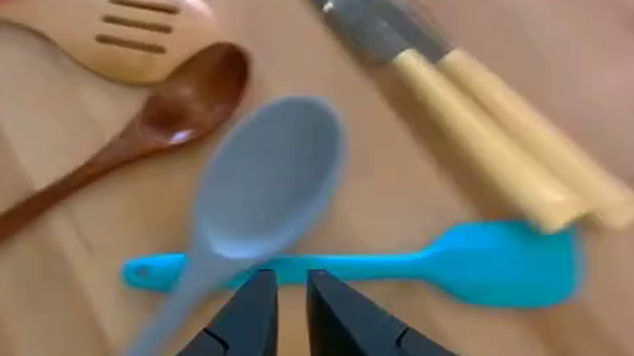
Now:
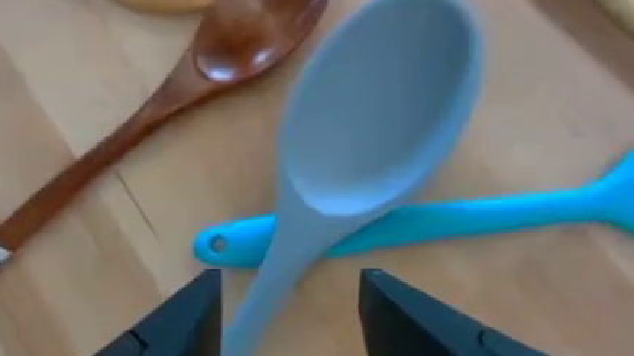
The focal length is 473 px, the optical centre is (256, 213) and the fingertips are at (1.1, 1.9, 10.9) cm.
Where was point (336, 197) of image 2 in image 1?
[235, 243]
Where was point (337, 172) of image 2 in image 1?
[238, 224]
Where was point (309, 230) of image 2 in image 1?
[211, 267]
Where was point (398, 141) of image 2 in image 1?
[281, 205]
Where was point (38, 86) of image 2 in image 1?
[10, 127]
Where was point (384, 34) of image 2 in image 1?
[281, 126]
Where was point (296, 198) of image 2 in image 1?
[205, 242]
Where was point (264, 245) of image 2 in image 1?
[173, 276]
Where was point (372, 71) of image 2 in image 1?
[269, 153]
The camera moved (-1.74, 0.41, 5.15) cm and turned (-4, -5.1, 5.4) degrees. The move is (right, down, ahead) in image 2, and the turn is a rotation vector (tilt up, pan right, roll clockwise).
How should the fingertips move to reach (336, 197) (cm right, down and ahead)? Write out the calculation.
In image 1: (235, 243)
Lens distortion: small
With the camera's turn undone = (235, 243) rotated by (4, 5.1, -5.4) degrees = (278, 210)
Parallax in x = 278 − 336 = -58 px
Pixels from centre = 278 − 256 = 22 px
Depth = (focal length × move right − pixels from centre × move ahead) ÷ parallax = (473 × (-1.74) − 22 × 5.15) ÷ (-58) = (-823.02 − 113.3) ÷ (-58) = -936.32 ÷ (-58) = 16.1 cm
Right of the camera = (x − centre x) × depth ÷ focal length = (336 − 256) × 16.1 ÷ 473 = 2.7 cm
Down from the camera = (y − centre y) × depth ÷ focal length = (197 − 213) × 16.1 ÷ 473 = -0.5 cm
Offset = (right, down, depth) − fingertips = (2.7, -0.5, 16.1) − (1.1, 1.9, 10.9) = (1.6, -2.4, 5.2) cm
Between the fingers? no
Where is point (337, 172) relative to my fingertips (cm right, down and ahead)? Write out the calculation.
In image 1: (238, 224)
Lens distortion: small
With the camera's turn undone = (238, 224) rotated by (4, 5.1, -5.4) degrees = (280, 191)
Parallax in x = 280 − 337 = -57 px
Pixels from centre = 280 − 256 = 24 px
Depth = (focal length × move right − pixels from centre × move ahead) ÷ parallax = (473 × (-1.74) − 24 × 5.15) ÷ (-57) = (-823.02 − 123.6) ÷ (-57) = -946.62 ÷ (-57) = 16.6 cm
Right of the camera = (x − centre x) × depth ÷ focal length = (337 − 256) × 16.6 ÷ 473 = 2.8 cm
Down from the camera = (y − centre y) × depth ÷ focal length = (172 − 213) × 16.6 ÷ 473 = -1.4 cm
Offset = (right, down, depth) − fingertips = (2.8, -1.4, 16.6) − (1.1, 1.9, 10.9) = (1.7, -3.3, 5.7) cm
Between the fingers? no
